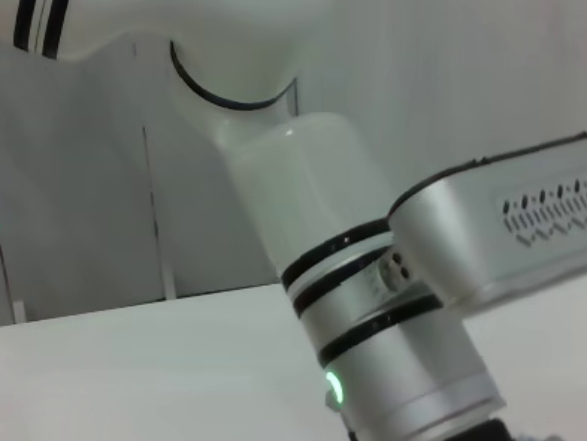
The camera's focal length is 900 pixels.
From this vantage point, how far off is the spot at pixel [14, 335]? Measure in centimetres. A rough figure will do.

Around 69 cm

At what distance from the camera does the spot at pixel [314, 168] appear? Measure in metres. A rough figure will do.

Around 0.38 m

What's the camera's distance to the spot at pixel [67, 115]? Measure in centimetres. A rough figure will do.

Around 181 cm

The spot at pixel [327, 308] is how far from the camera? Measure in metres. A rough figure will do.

Around 0.36 m

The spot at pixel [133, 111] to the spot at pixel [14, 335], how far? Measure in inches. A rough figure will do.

Around 48 in

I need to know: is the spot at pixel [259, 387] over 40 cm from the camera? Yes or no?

Yes

